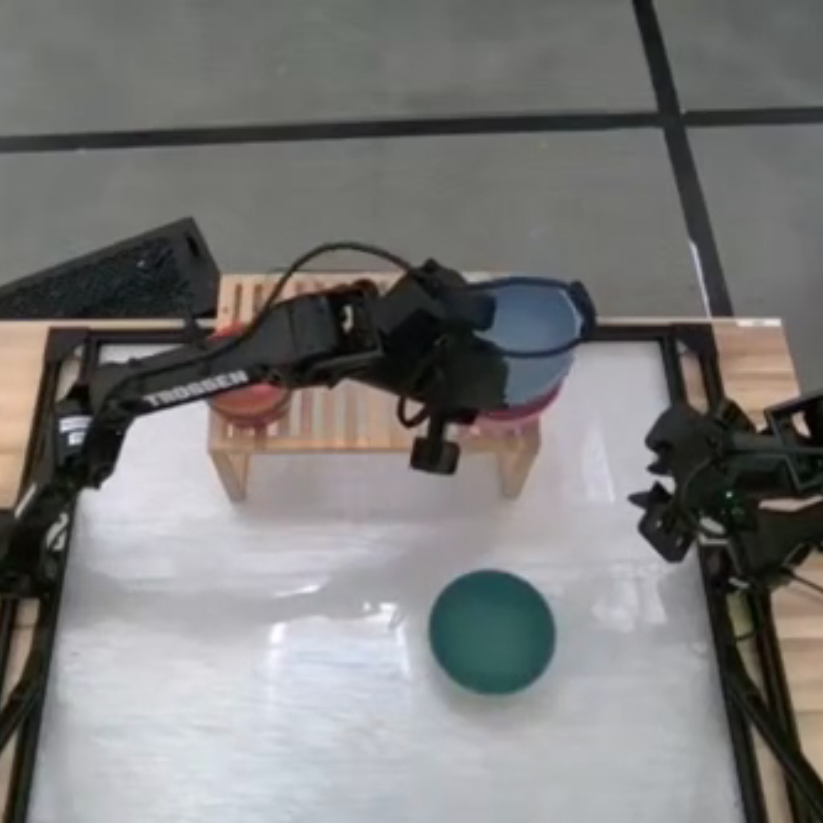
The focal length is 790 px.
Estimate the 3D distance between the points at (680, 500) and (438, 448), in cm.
24.6
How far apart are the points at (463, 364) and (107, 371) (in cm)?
31.8
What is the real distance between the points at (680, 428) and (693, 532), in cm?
10.1
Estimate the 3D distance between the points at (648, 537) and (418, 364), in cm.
27.3
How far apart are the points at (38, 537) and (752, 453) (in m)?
0.731
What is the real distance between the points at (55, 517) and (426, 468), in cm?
40.5
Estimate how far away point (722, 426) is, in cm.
79.4
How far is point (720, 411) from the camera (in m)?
0.796
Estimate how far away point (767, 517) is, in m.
0.890
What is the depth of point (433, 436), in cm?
76.8
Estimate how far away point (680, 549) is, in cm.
74.5
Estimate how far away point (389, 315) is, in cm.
66.6
